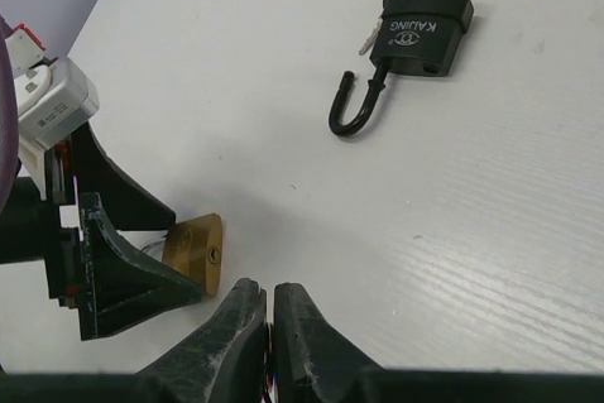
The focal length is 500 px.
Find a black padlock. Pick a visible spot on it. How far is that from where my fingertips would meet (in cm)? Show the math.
Where the fingertips would meet: pixel (270, 289), depth: about 14.9 cm
Black padlock: pixel (426, 17), depth: about 31.5 cm
Ahead = object depth - fingertip depth = 31.5 - 14.9 = 16.6 cm
Right of the fingertips: about 9.7 cm
Down from the fingertips: about -15.3 cm
Distance = sqrt(ahead^2 + right^2 + down^2) = sqrt(16.6^2 + 9.7^2 + (-15.3)^2) = 24.6 cm
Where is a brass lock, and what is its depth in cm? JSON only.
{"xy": [193, 249], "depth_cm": 38.5}
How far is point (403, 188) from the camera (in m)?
0.314
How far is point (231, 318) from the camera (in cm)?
10.5
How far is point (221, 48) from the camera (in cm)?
48.4
